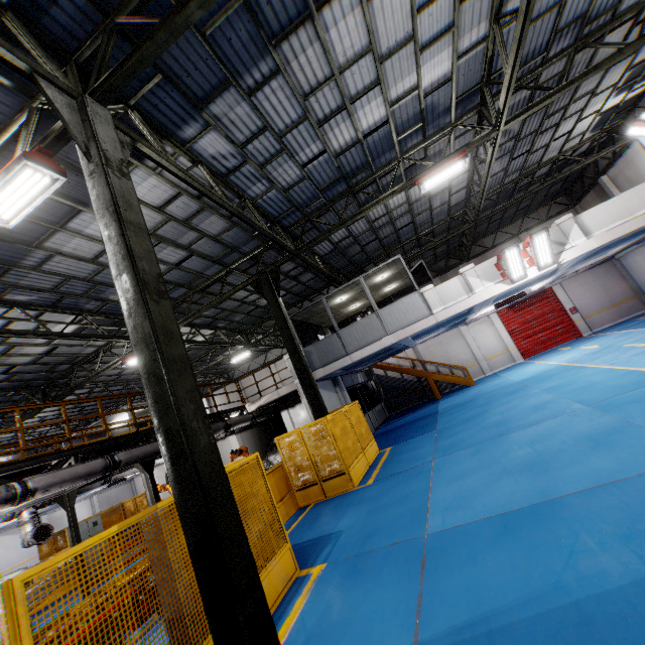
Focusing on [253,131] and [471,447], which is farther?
[471,447]

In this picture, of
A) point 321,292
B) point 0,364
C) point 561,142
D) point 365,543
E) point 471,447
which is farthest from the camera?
point 321,292

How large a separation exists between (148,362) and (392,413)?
23.3 metres

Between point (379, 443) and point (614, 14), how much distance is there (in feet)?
54.0

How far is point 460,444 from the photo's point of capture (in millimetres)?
9383

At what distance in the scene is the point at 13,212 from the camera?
222 inches

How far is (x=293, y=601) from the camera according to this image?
505 cm

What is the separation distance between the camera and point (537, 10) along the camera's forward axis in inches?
315

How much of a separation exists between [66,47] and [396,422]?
64.5ft

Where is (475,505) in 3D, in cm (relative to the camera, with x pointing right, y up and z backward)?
(262, -314, -554)

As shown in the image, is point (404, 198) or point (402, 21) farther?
point (404, 198)

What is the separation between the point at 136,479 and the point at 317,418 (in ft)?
105

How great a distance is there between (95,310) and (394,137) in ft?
40.1

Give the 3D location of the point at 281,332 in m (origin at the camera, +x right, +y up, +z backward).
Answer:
(-1.49, -0.35, -11.75)

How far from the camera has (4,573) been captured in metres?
22.8

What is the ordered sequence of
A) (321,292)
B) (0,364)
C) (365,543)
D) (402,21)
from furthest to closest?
(321,292) → (0,364) → (402,21) → (365,543)

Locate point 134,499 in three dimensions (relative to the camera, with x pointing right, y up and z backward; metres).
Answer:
(-10.33, -9.72, -17.72)

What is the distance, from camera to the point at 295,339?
462 inches

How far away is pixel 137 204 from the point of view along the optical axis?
4.64 metres

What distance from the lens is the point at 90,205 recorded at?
26.0 ft

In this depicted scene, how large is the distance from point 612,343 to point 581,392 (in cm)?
786

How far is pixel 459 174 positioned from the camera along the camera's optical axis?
45.8 feet
